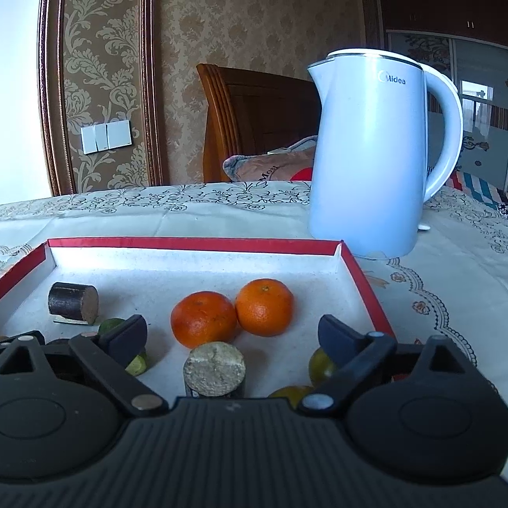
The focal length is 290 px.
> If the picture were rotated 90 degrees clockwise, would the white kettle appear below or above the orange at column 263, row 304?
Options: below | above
below
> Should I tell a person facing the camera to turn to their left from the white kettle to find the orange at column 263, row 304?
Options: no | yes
no
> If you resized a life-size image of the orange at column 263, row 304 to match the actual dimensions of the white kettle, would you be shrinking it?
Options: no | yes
no
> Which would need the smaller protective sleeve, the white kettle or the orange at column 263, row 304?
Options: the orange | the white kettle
the orange
